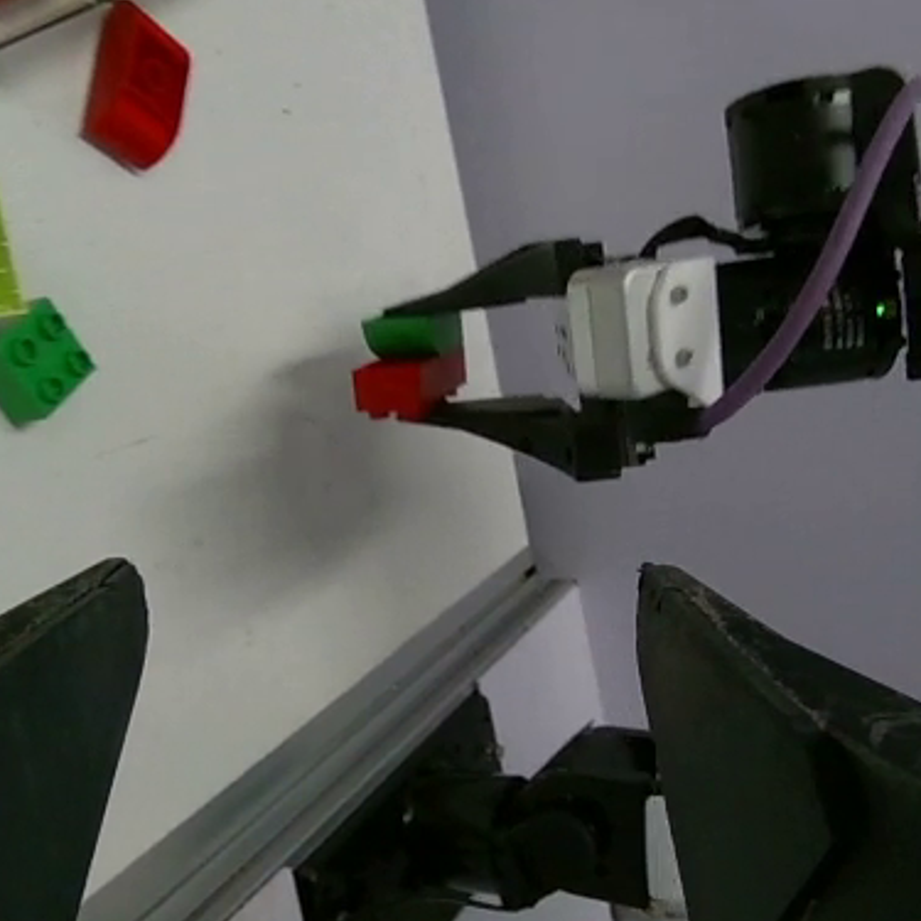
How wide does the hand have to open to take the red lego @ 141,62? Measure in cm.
3.8 cm

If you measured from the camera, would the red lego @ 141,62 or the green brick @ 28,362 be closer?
The green brick

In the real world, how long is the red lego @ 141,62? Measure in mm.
59 mm

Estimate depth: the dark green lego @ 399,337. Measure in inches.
16.9 in

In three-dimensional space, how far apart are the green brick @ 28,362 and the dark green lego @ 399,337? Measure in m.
0.163 m

